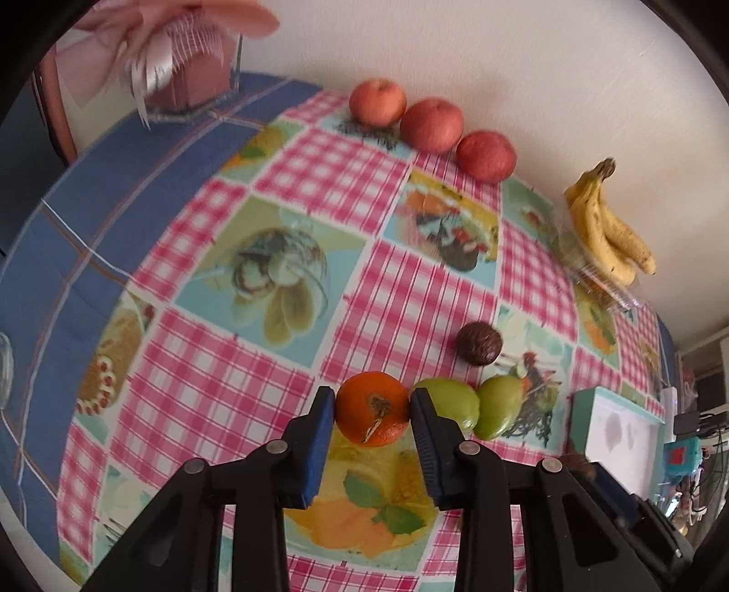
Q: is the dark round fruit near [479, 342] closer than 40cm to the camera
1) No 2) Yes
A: 2)
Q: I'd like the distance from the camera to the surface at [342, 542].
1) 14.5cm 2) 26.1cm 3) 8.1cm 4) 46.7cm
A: 1)
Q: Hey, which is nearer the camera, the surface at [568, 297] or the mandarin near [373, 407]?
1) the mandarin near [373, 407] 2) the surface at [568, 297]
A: 1)
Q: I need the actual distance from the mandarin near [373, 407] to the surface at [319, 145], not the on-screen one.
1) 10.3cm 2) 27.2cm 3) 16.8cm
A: 2)
